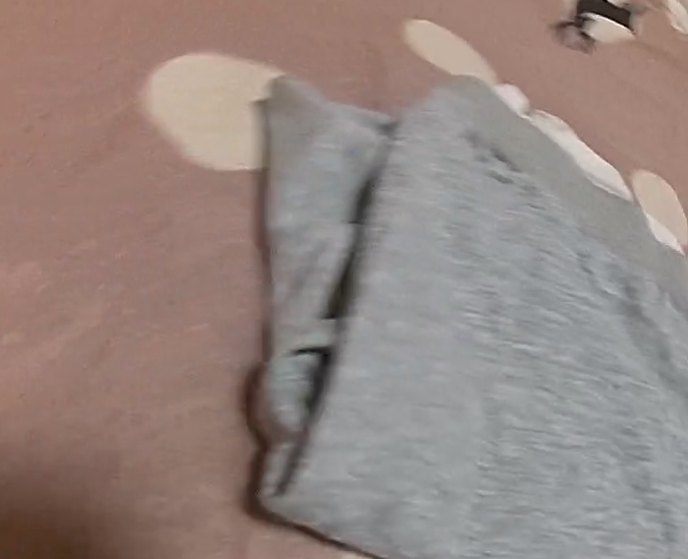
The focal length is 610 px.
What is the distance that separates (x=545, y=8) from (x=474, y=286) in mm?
342

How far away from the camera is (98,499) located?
12.3cm

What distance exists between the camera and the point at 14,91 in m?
0.180

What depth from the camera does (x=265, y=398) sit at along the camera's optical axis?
15.0 cm

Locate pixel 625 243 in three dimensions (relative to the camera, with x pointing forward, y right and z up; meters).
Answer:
(0.278, 0.138, 0.023)

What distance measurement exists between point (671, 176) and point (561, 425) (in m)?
0.346

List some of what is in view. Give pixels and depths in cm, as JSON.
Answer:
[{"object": "garment", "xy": [551, 391], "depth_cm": 20.2}]

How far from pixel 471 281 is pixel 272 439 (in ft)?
0.309

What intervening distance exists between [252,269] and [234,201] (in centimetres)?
2.8

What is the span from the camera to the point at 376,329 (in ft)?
0.573

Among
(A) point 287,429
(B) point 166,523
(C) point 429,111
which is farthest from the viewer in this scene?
(C) point 429,111

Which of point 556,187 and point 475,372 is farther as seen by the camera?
point 556,187

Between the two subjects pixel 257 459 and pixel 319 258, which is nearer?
pixel 257 459

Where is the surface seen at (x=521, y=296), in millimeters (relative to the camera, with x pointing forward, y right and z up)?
(215, 65, -5)

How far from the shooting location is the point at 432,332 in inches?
7.37

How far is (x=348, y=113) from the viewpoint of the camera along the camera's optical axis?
0.766 feet

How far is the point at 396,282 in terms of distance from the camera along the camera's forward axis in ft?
0.620

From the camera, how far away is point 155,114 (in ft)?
0.677
